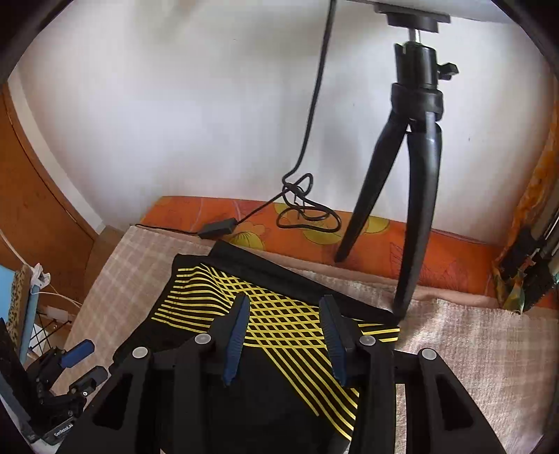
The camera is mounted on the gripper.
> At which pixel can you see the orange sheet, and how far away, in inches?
(x=437, y=255), 8.0 inches
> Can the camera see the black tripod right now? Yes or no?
Yes.
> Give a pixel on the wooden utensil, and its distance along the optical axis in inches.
I don't see the wooden utensil anywhere in the frame.
